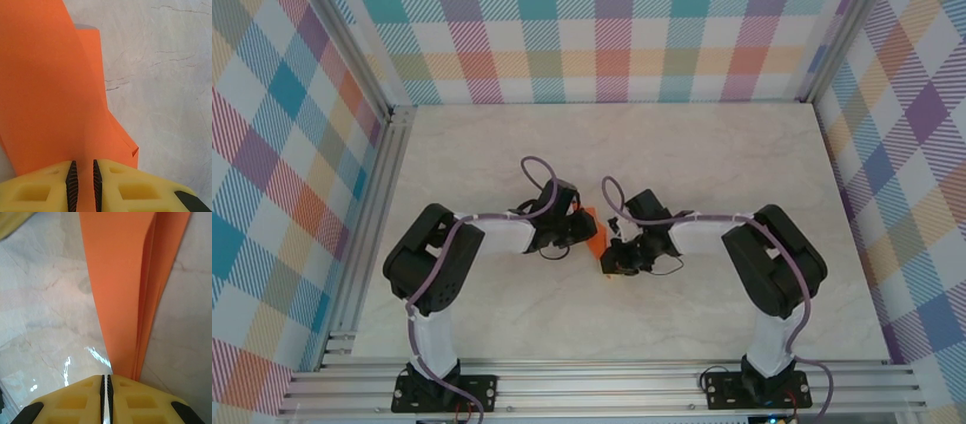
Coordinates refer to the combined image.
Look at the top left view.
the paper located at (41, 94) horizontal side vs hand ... Left
